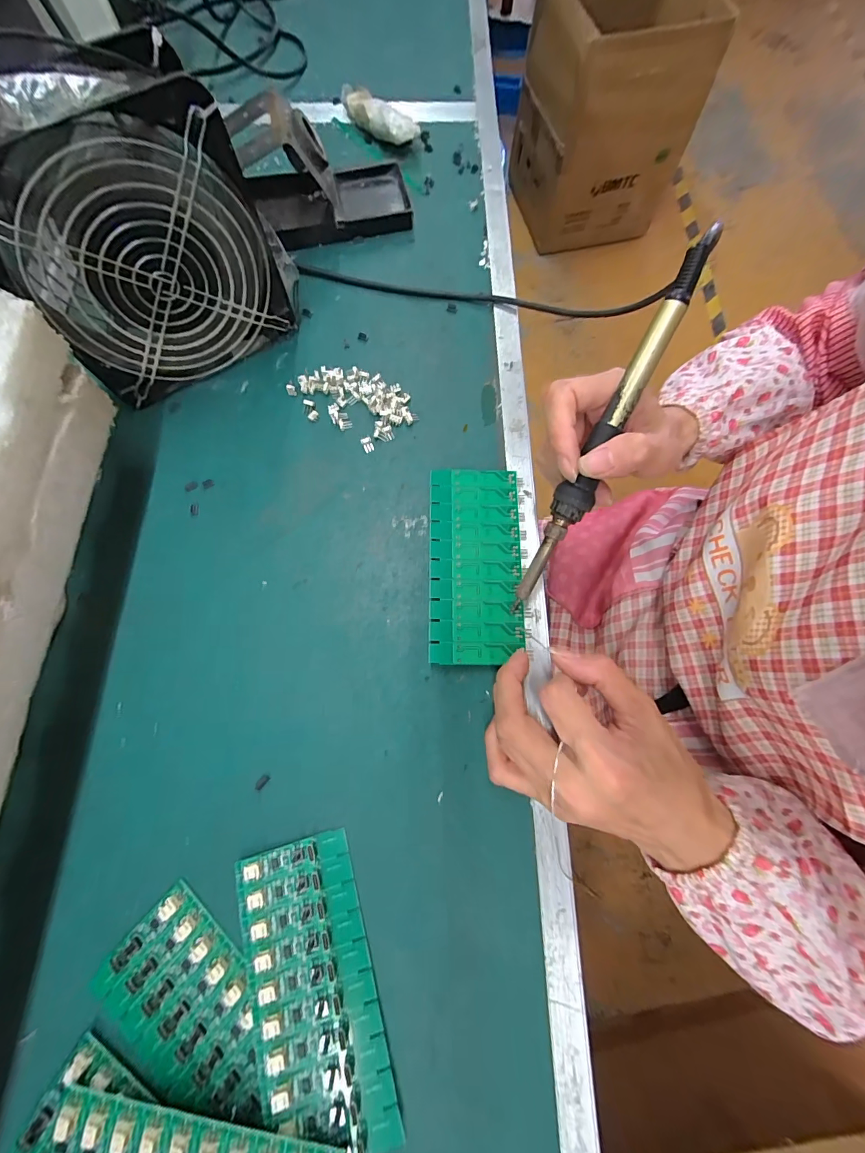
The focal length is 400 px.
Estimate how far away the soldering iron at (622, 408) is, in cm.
22.5
